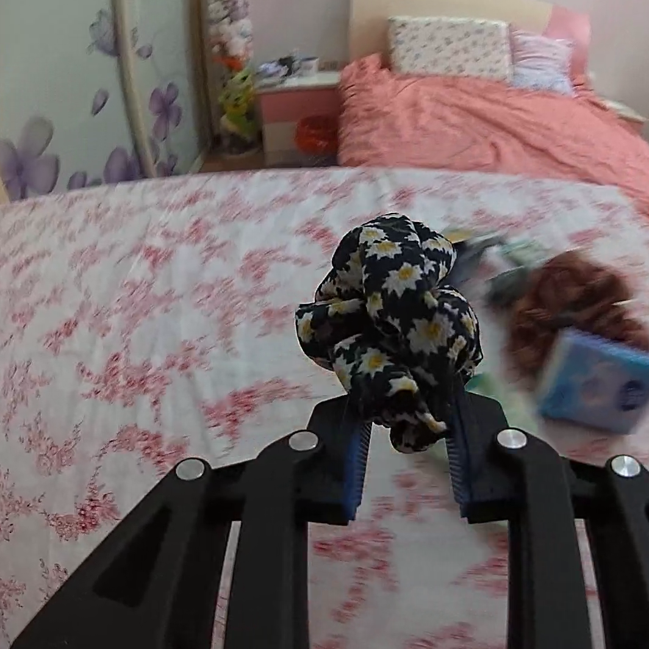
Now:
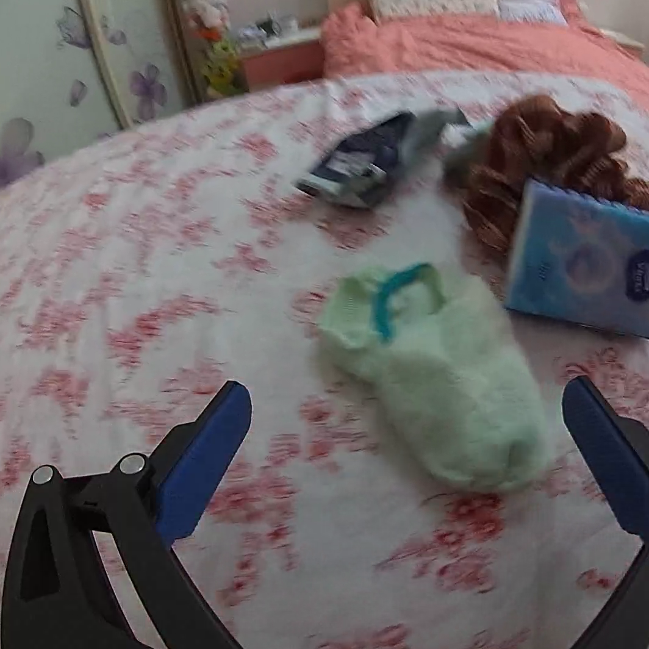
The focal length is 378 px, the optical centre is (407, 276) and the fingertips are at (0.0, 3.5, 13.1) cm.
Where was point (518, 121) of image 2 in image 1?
[556, 279]
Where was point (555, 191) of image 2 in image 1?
[578, 335]
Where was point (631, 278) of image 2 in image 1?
[622, 397]
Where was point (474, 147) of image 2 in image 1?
[517, 281]
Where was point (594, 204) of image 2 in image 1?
[604, 349]
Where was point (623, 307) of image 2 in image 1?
[614, 415]
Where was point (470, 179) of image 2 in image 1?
[514, 312]
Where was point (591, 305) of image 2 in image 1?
[593, 412]
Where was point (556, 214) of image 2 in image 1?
[579, 358]
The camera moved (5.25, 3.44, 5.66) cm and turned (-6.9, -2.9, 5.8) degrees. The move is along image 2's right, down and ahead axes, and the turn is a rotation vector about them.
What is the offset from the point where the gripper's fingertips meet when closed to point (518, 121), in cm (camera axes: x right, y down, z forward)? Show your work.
Same point in image 1: (556, 279)
Lens distortion: too large to triangulate
Depth by eye ≈ 15.7 cm
Right of the camera ≈ 5.1 cm
Down from the camera ≈ -7.1 cm
Offset = (right, down, depth) - fingertips = (5.1, -7.1, 15.7) - (0.0, 3.5, 13.1) = (5.1, -10.6, 2.6) cm
If I closed now, would that point be between the fingertips? no
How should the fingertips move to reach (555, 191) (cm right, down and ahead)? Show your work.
Same point in image 1: (578, 335)
Lens distortion: too large to triangulate
Depth by eye ≈ 13.2 cm
Right of the camera ≈ 5.6 cm
Down from the camera ≈ -3.2 cm
Offset = (right, down, depth) - fingertips = (5.6, -3.2, 13.2) - (0.0, 3.5, 13.1) = (5.6, -6.7, 0.1) cm
If I closed now, would that point be between the fingertips? no
